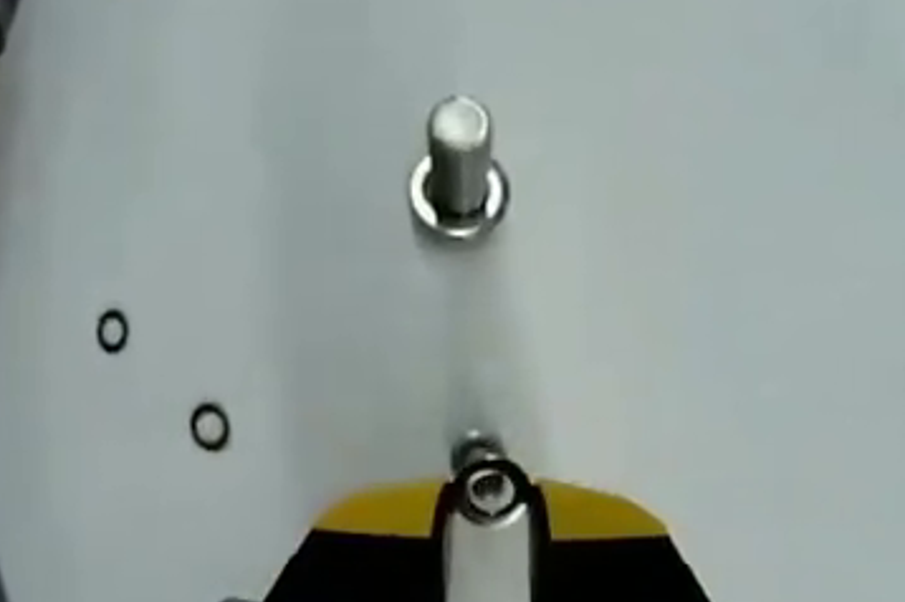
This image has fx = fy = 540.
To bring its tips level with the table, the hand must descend 58mm.
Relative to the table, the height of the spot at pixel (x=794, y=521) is 0mm.
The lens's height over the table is 195mm.
